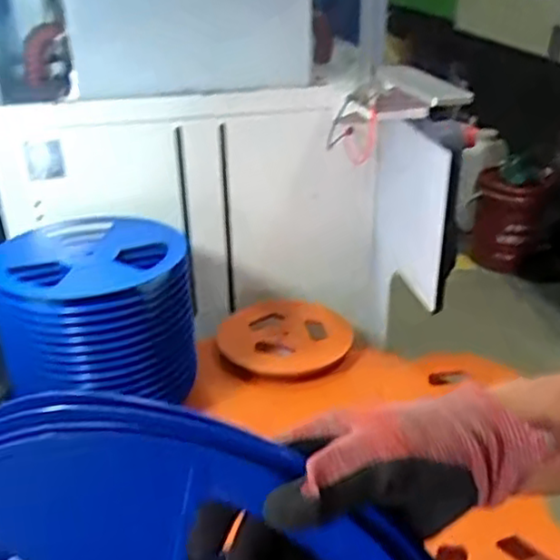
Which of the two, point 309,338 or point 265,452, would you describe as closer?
point 265,452

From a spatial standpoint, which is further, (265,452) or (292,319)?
(292,319)

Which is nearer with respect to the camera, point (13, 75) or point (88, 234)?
point (88, 234)

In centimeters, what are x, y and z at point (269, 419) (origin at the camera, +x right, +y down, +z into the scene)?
(-2.1, 26.8, 131.3)

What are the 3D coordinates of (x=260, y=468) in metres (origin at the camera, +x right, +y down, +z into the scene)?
(-0.009, 0.090, 0.324)

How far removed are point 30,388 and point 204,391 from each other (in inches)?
12.48

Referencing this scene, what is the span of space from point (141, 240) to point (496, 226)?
1858 mm

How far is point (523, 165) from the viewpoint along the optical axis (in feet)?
8.94

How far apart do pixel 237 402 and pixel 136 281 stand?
36.6 cm

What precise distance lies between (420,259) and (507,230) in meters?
1.28

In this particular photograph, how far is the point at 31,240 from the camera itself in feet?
3.97

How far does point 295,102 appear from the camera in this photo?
144.8cm

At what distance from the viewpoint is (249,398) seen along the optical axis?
4.312 feet

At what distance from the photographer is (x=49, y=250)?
1179mm

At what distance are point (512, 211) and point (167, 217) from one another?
5.053 ft

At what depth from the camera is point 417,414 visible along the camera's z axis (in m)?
0.34

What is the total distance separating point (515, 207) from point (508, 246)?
0.506 ft

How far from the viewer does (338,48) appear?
1.73m

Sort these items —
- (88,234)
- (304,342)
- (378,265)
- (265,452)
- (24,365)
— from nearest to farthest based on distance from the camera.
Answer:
1. (265,452)
2. (24,365)
3. (88,234)
4. (304,342)
5. (378,265)

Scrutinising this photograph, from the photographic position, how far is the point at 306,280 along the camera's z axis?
180.1 centimetres

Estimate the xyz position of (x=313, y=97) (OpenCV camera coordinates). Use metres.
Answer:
(0.071, -0.383, 1.458)

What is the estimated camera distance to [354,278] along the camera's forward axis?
1829 mm

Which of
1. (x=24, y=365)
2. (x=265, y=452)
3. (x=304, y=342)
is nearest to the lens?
(x=265, y=452)
